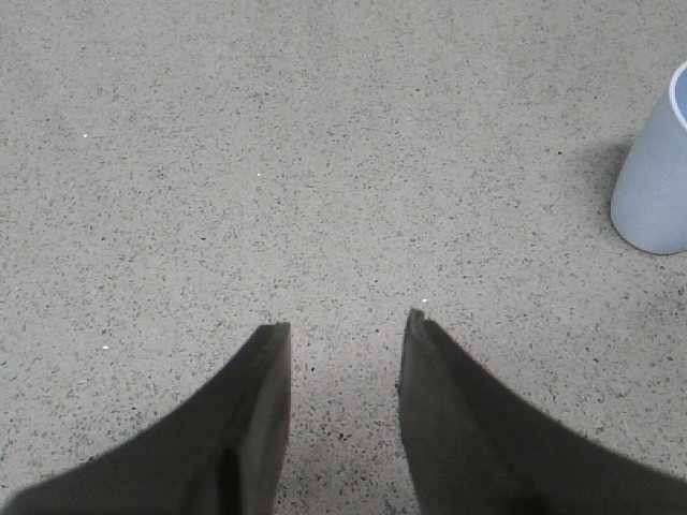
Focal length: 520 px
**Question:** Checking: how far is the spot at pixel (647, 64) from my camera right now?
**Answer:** 16.4 inches

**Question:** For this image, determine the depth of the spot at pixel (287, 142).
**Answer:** 15.1 inches

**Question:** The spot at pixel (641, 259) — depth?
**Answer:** 13.0 inches

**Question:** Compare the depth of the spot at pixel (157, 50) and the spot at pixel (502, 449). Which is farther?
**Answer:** The spot at pixel (157, 50)

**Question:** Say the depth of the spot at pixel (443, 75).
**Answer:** 16.3 inches

